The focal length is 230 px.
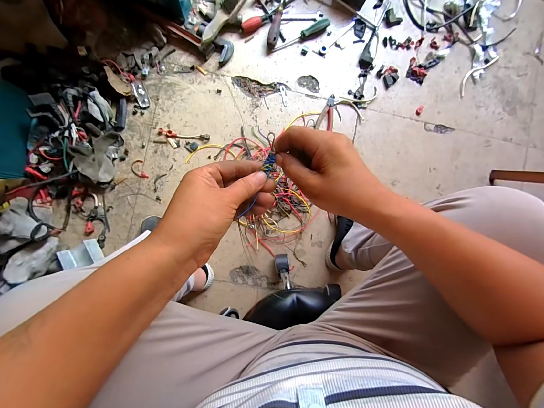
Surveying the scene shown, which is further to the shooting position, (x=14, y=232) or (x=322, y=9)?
(x=322, y=9)

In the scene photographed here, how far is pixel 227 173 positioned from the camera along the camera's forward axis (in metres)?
0.243

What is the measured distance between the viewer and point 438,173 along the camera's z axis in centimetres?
72.6

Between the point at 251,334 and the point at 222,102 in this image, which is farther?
the point at 222,102

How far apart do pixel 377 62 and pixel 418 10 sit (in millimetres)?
222

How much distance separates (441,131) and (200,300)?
2.980ft

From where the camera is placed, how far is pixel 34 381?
153mm

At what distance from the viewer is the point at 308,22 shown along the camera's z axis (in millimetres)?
698

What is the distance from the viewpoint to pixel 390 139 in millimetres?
715

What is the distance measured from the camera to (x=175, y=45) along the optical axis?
2.169 ft

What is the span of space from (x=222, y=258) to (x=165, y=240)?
1.658 feet

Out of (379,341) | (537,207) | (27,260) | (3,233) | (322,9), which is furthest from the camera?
(322,9)

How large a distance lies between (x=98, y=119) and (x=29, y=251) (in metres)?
0.377

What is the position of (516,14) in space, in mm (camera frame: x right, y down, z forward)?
(815, -632, 760)

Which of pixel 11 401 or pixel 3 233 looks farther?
pixel 3 233

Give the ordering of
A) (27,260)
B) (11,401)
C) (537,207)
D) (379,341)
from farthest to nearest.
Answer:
1. (27,260)
2. (379,341)
3. (537,207)
4. (11,401)

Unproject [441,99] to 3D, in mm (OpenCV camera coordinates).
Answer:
(549, -338, 738)

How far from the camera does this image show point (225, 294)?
2.162 feet

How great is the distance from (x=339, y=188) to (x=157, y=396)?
0.305 metres

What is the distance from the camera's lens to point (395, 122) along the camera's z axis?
71.7cm

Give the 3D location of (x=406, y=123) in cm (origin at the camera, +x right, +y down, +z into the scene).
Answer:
(42.3, -25.4, 72.0)

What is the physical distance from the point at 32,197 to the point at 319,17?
0.954 meters

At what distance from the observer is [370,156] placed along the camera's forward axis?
2.342 ft
